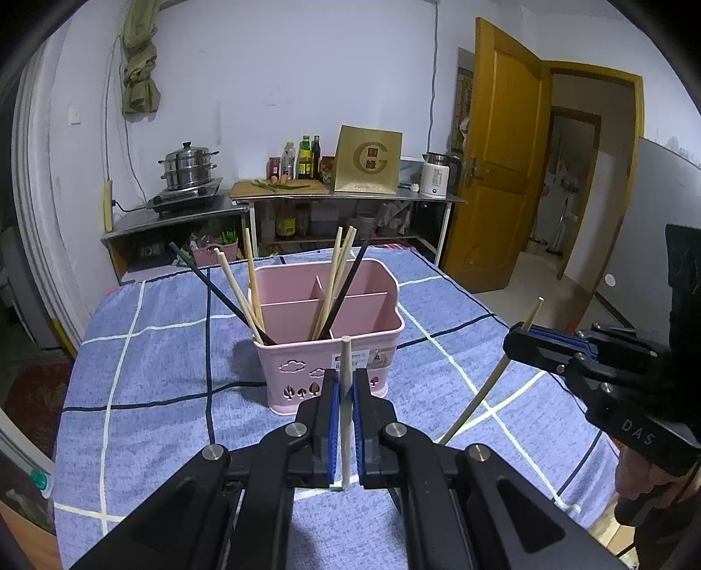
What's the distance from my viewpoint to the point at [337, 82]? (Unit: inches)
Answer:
44.8
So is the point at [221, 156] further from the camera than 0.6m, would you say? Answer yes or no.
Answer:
Yes.
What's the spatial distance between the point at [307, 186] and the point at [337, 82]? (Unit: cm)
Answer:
72.5
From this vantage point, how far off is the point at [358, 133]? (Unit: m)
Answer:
0.981
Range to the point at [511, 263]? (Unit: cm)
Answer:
188.6
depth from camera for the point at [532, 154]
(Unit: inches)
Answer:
51.9
